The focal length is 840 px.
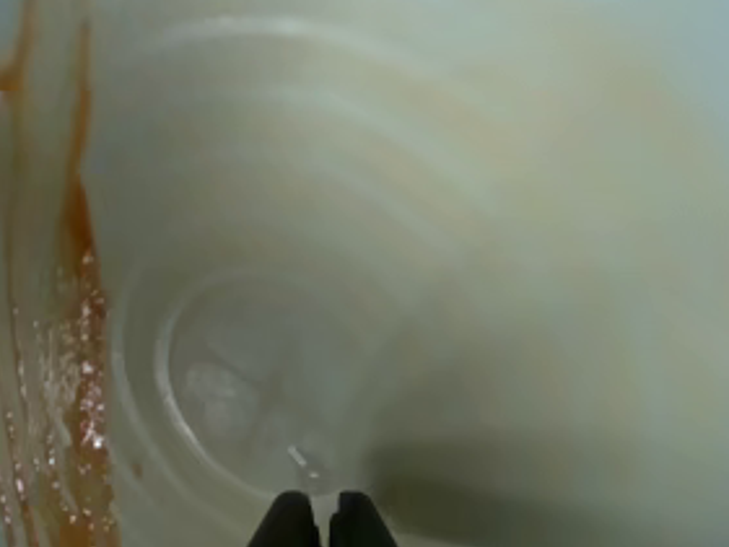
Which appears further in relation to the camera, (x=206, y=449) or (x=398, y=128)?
(x=206, y=449)

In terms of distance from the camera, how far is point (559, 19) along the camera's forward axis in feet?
0.28

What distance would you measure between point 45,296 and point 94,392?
16mm

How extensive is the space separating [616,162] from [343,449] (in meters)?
0.05

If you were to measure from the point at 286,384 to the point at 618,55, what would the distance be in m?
0.06

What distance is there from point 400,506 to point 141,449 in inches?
1.54

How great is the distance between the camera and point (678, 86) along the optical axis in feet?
0.27

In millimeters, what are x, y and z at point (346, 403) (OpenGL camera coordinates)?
(-2, -16, -109)

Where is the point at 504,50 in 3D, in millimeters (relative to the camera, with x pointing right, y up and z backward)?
(15, 24, -88)

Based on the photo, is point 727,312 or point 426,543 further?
point 426,543

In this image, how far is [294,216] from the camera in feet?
0.34

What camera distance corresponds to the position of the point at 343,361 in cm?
10.7

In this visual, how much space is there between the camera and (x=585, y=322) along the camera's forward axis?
0.10 metres

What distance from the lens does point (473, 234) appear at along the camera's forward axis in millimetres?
96

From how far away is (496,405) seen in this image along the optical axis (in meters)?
0.10

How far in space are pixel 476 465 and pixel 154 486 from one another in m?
0.05

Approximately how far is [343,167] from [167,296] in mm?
32

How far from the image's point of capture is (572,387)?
97 millimetres

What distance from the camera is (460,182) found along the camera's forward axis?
0.10 meters

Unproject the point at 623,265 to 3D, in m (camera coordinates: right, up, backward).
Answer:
(0.028, 0.001, -0.091)
